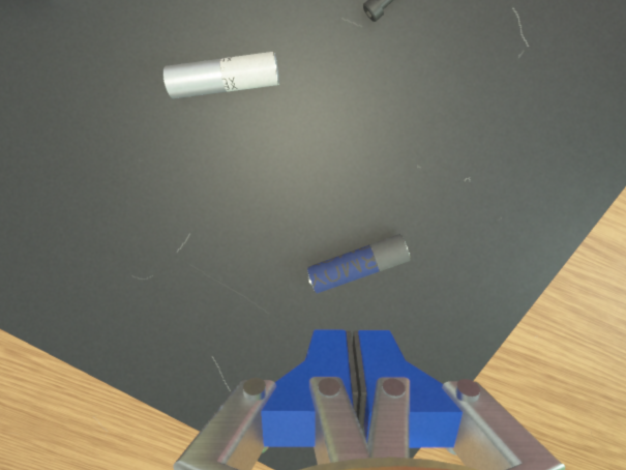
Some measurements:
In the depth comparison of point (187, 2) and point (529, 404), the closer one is point (187, 2).
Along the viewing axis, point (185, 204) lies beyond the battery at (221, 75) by 2.8 cm.
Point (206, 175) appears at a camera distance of 20.6 cm.
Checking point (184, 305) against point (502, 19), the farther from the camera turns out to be point (184, 305).
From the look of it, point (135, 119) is 20.0 cm from the camera.
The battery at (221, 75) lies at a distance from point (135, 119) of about 5.2 cm.
